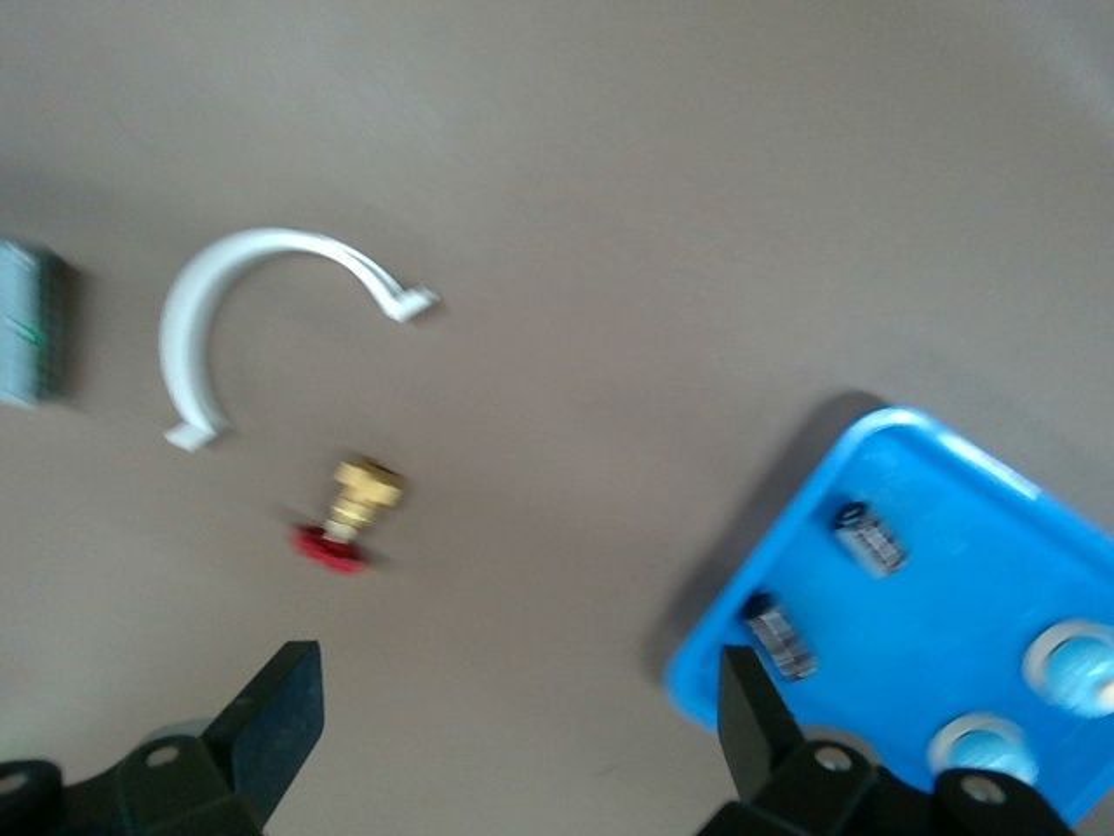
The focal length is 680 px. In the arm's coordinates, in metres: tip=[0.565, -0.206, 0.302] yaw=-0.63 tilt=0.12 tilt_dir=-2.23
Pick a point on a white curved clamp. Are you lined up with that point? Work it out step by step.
White curved clamp: pixel (199, 288)
Going straight down, the gripper lands at: (548, 423)
Gap right in the image ~ -0.222 m
Gap up in the image ~ 0.097 m
Image right, in the arm's axes = (cos(yaw), sin(yaw)) = (cos(-0.63), sin(-0.63)) = (0.808, -0.589)
Image up, in the arm's axes = (-sin(yaw), cos(yaw)) = (0.589, 0.808)
Move = gap right * image right + gap up * image up = -0.222 * (0.808, -0.589) + 0.097 * (0.589, 0.808) = (-0.122, 0.209) m
New position = tip + move = (0.565, -0.206) + (-0.122, 0.209) = (0.443, 0.003) m
Distance to move = sqrt((-0.122)**2 + 0.209**2) = 0.242 m
Lined up (within 0.02 m)? 0.242 >= 0.02, so no
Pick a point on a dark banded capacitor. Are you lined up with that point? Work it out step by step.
Dark banded capacitor: pixel (860, 530)
Going straight down, the gripper lands at: (548, 423)
Gap right in the image ~ 0.207 m
Gap up in the image ~ -0.072 m
Image right, in the arm's axes = (cos(yaw), sin(yaw)) = (cos(-0.63), sin(-0.63)) = (0.808, -0.589)
Image up, in the arm's axes = (-sin(yaw), cos(yaw)) = (0.589, 0.808)
Move = gap right * image right + gap up * image up = 0.207 * (0.808, -0.589) + (-0.072) * (0.589, 0.808) = (0.125, -0.180) m
New position = tip + move = (0.565, -0.206) + (0.125, -0.180) = (0.690, -0.386) m
Distance to move = sqrt(0.125**2 + (-0.180)**2) = 0.219 m
Lined up (within 0.02 m)? 0.219 >= 0.02, so no
